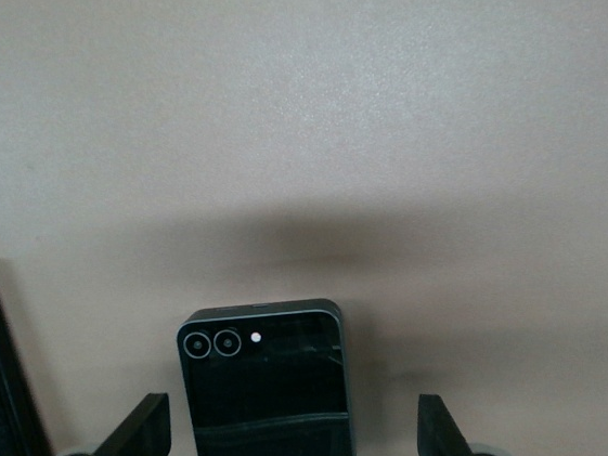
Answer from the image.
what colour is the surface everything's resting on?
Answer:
beige-grey
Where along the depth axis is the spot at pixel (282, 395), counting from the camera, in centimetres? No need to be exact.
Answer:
18
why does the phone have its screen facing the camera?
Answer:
it doesn't, its back is showing
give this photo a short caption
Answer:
gripper closing in on a phone
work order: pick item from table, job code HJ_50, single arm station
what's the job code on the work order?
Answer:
the job code is HJ_50.
